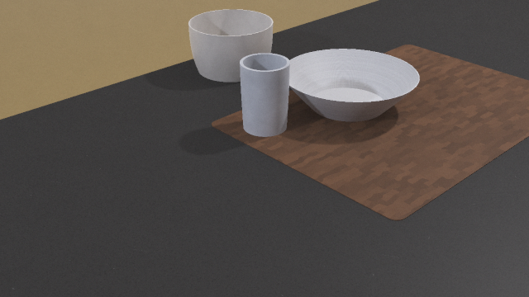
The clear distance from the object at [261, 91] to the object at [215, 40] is 126 mm.
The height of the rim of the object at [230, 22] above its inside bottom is 80 mm.
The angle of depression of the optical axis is 29°.
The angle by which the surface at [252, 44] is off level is 88°.
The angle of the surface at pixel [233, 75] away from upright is 16°.
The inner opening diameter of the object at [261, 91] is 61 mm.
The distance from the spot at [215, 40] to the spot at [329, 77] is 195 mm.
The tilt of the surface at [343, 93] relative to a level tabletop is 0°.
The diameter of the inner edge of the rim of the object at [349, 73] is 205 mm.
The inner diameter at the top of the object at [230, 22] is 139 mm.
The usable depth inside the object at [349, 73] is 51 mm.
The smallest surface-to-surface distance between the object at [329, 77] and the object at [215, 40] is 66 mm.
